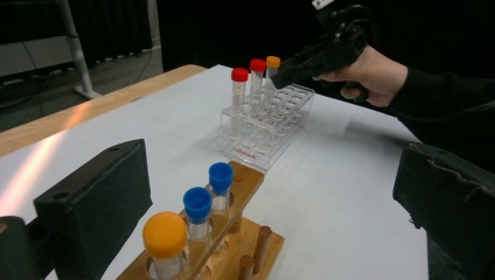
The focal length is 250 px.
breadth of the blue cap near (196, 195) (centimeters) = 1.4
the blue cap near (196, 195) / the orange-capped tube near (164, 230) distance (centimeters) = 3.0
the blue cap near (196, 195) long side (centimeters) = 2.1
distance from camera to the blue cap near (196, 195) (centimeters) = 15.0
